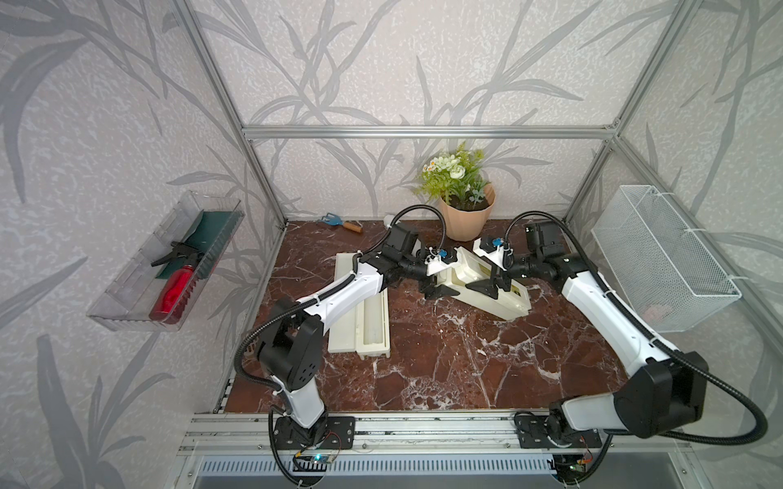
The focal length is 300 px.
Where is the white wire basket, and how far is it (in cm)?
(668, 274), 64.5 cm
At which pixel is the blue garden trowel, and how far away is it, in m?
(329, 219), 1.244 m
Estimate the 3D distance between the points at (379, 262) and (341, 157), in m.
0.558
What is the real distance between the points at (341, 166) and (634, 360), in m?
0.977
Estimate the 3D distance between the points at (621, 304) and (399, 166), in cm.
80.4
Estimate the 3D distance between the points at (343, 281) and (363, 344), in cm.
32.5
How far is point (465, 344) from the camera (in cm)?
90.3
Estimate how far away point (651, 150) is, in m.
0.856
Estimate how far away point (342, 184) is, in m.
1.143
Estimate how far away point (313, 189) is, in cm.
115.8
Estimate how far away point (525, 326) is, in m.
0.941
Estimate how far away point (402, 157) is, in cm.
105.6
